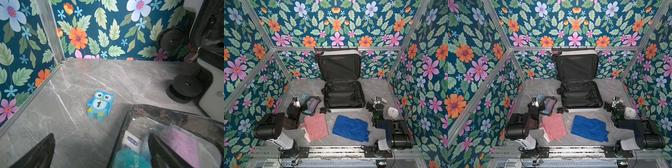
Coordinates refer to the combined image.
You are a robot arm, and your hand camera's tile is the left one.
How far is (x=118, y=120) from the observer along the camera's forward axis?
216 millimetres

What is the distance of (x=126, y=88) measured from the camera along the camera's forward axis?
30.1cm

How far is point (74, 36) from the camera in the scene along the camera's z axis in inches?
16.67

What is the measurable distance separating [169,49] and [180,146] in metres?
0.279

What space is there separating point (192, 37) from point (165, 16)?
0.509ft

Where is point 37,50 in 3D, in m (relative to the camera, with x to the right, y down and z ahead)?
(-0.283, -0.119, 0.331)

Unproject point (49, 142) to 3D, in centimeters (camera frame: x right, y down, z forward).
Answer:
(-5.8, 5.0, 8.1)

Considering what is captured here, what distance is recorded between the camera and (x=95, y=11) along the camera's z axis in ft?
1.187

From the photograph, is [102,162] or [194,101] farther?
[194,101]

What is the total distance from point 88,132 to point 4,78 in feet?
0.897

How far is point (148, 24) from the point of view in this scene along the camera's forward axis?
38.5 centimetres

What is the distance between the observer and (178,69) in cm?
39.3

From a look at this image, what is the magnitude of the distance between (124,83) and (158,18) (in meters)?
0.273

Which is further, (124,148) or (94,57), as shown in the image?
(94,57)

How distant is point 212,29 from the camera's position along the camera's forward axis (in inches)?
10.48

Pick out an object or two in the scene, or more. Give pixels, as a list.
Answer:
- clear toiletry pouch [169, 120]

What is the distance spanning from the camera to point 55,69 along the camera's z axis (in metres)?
0.399

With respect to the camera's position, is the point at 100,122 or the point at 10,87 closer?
the point at 100,122
